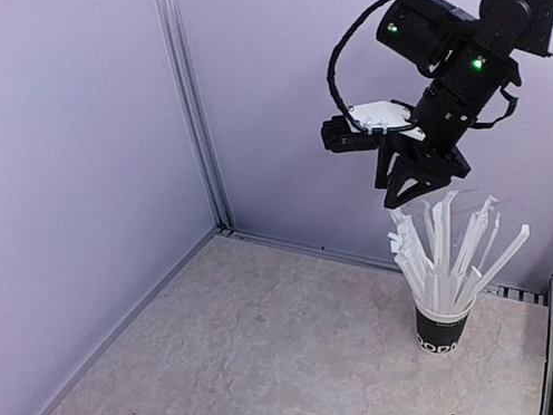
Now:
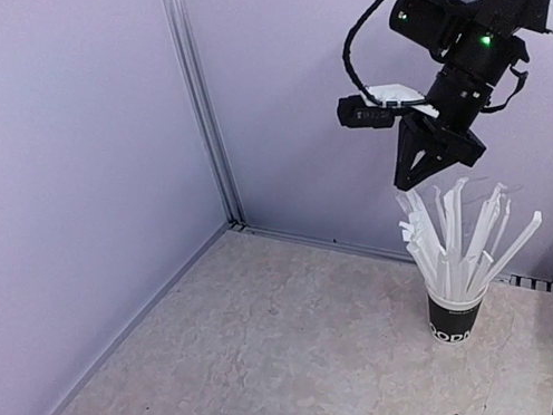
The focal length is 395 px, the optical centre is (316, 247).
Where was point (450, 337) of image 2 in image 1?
[437, 348]
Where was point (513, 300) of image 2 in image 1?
[500, 312]
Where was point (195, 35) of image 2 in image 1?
[188, 38]
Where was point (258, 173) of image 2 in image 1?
[247, 178]
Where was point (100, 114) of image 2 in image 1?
[91, 116]
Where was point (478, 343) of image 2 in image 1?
[465, 354]
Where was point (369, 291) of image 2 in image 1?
[357, 300]
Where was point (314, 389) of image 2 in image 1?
[301, 398]
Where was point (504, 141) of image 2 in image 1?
[495, 153]
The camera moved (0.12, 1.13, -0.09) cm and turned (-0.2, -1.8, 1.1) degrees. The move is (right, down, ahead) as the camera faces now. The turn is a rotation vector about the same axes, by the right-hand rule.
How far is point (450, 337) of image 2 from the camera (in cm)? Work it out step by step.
Same point in image 1: (437, 348)
Lens distortion: too large to triangulate
Depth by eye ≈ 53.6 cm
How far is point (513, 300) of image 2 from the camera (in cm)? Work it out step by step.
Same point in image 1: (500, 312)
Lens distortion: too large to triangulate
Depth by eye ≈ 59.5 cm
